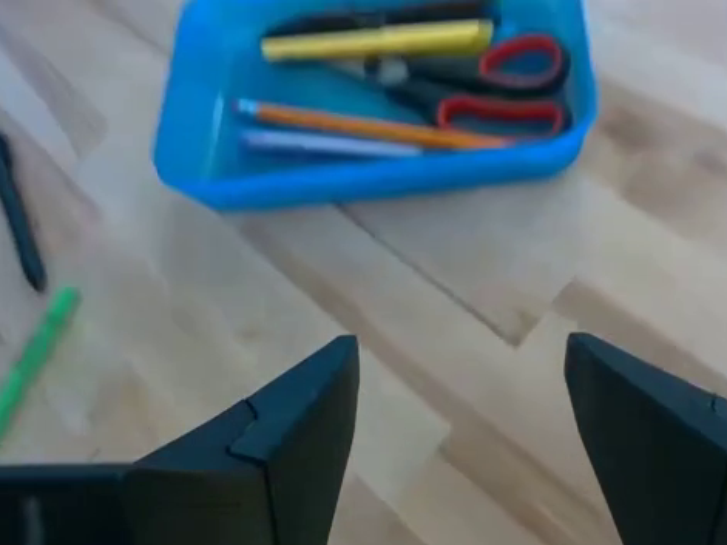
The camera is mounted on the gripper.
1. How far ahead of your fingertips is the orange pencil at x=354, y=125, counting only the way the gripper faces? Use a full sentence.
Moving straight along its axis, the tool tip reaches the level of the orange pencil at x=354, y=125 after 18.7 centimetres.
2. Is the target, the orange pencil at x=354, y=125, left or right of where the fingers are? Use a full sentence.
To reach the orange pencil at x=354, y=125, the hand has to go left.
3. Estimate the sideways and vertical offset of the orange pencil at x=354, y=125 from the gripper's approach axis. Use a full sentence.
The alignment correction needed for the orange pencil at x=354, y=125 in the tool frame is 5.0 centimetres to the left and 3.6 centimetres up.
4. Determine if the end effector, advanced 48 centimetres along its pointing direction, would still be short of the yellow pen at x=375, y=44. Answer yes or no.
no
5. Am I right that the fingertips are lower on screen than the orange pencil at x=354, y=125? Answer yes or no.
Yes.
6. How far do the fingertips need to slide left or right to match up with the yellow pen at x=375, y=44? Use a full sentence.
The side offset from the fingertips to the yellow pen at x=375, y=44 works out to 4.0 centimetres to the left.
